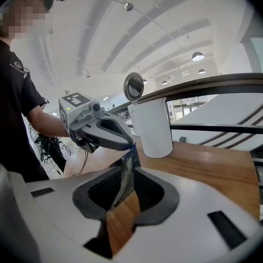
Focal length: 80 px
- camera to the kettle near column 151, row 128 distance pls
Roughly is fine.
- 30 cm
- Range to the surface at column 105, row 134? Roughly is fine.
- 14 cm
- Which one is more in the foreground, the surface at column 88, row 121 or the surface at column 132, row 93?
- the surface at column 88, row 121
- Need the farther of the surface at column 195, row 145 and the surface at column 162, row 78 from the camera.
- the surface at column 162, row 78
- Identify whichever of the surface at column 178, row 135 and the surface at column 83, row 141 lies farther from the camera.
- the surface at column 178, row 135
- What is the Euclidean distance between the kettle near column 151, row 128 and the surface at column 195, row 145? Roughly is fine.
- 25 cm
- Please determine how far apart the surface at column 105, row 134 and the surface at column 88, row 121 are. Roughly is fine.
- 6 cm
